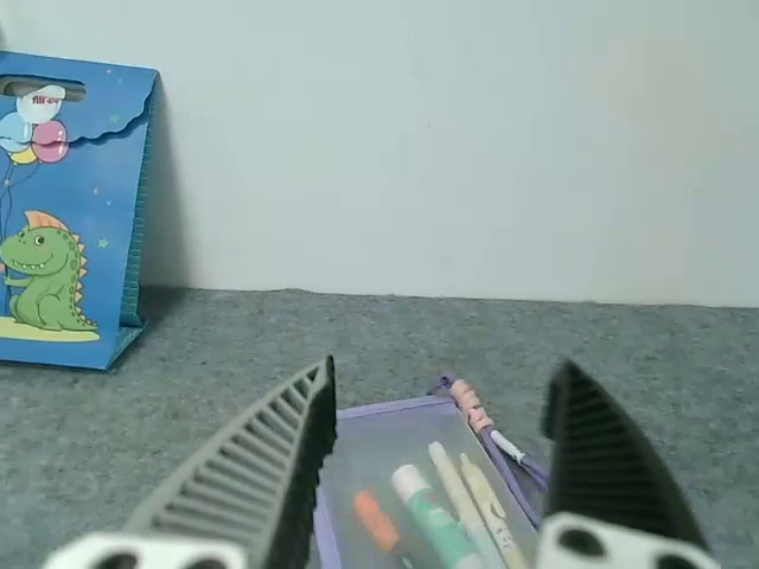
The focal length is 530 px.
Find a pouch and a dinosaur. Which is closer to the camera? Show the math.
Pouch: at (403, 456), depth ≈ 38.2 cm
Dinosaur: at (48, 273), depth ≈ 44.6 cm
Depths: 38.2 < 44.6
Closer: pouch
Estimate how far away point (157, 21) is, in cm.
45.0
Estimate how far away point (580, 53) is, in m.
0.46
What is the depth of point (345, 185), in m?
0.52
